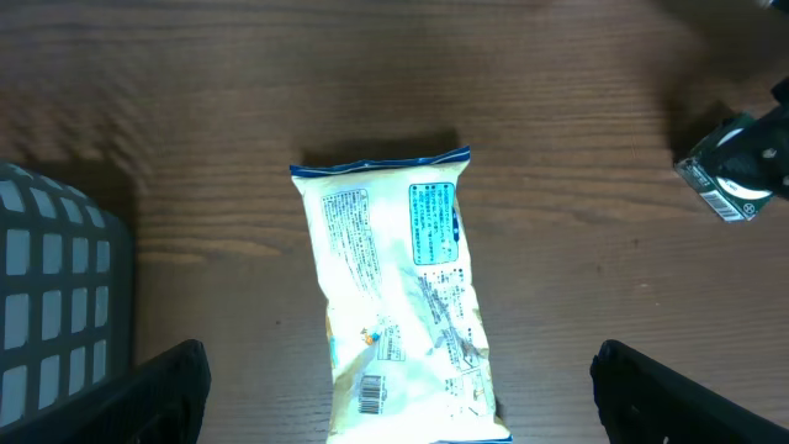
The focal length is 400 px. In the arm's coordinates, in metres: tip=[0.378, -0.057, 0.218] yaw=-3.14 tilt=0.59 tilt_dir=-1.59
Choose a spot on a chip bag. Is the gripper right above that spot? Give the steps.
Chip bag: pixel (414, 398)
Spot straight below the gripper: (391, 306)
Error right in the image ≈ 0.016 m
Error up in the image ≈ -0.060 m
Image right, in the arm's axes = (cos(yaw), sin(yaw)) = (cos(-3.14), sin(-3.14)) = (-1.000, -0.002)
Image up, in the arm's axes = (-sin(yaw), cos(yaw)) = (0.002, -1.000)
Move = error right × image right + error up × image up = 0.016 × (-1.000, -0.002) + (-0.060) × (0.002, -1.000) = (-0.016, 0.060) m
Goal = tip + move = (0.378, -0.057) + (-0.016, 0.060) = (0.362, 0.003) m
Length of the move = √((-0.016)² + 0.060²) = 0.062 m
Lined up (within 0.02 m)? 0.062 ≥ 0.02, so no
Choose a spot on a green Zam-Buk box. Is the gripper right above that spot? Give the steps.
Green Zam-Buk box: pixel (735, 201)
Spot straight below the gripper: (391, 306)
Error right in the image ≈ 0.261 m
Error up in the image ≈ 0.080 m
Image right, in the arm's axes = (cos(yaw), sin(yaw)) = (cos(-3.14), sin(-3.14)) = (-1.000, -0.002)
Image up, in the arm's axes = (-sin(yaw), cos(yaw)) = (0.002, -1.000)
Move = error right × image right + error up × image up = 0.261 × (-1.000, -0.002) + 0.080 × (0.002, -1.000) = (-0.261, -0.081) m
Goal = tip + move = (0.378, -0.057) + (-0.261, -0.081) = (0.117, -0.138) m
Length of the move = √((-0.261)² + (-0.081)²) = 0.273 m
Lined up (within 0.02 m)? 0.273 ≥ 0.02, so no
